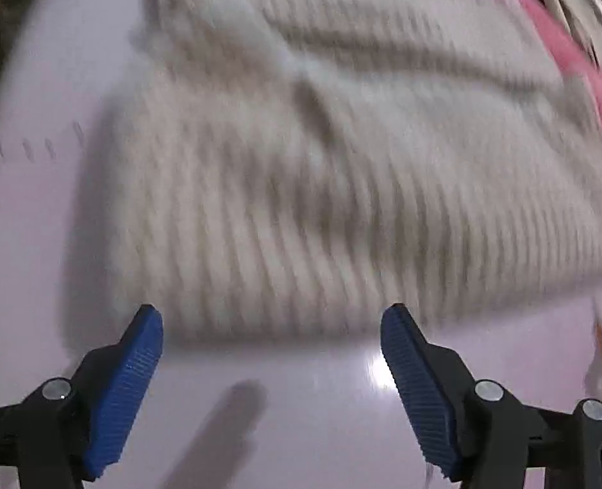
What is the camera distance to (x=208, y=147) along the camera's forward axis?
0.523 ft

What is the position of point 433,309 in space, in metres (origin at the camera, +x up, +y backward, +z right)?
(-0.030, -0.171, 0.060)

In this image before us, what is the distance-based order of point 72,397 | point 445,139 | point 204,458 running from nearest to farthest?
point 72,397, point 204,458, point 445,139

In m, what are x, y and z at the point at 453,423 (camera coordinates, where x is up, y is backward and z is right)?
(-0.036, -0.069, 0.031)

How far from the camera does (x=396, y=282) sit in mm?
166

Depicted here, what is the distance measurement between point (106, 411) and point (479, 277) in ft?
0.534

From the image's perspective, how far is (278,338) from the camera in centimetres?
14.6

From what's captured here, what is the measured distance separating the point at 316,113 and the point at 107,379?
0.476ft

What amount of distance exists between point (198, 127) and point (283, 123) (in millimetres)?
38

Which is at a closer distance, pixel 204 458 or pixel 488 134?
pixel 204 458

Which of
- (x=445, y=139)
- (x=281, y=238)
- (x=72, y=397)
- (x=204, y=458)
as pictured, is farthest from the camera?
(x=445, y=139)

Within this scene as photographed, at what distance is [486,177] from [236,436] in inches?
6.68

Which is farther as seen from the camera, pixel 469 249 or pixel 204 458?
pixel 469 249

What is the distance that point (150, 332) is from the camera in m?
0.097

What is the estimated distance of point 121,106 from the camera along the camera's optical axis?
0.181 metres

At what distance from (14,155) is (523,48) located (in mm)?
452

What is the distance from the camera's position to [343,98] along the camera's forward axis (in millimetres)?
181

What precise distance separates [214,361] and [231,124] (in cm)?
9.9

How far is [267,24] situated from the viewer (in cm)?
20.9

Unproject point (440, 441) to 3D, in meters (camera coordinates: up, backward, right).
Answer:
(-0.039, -0.068, 0.028)

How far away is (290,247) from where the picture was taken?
0.154 m

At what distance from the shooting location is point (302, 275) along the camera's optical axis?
15.1 cm

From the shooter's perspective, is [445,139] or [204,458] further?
[445,139]
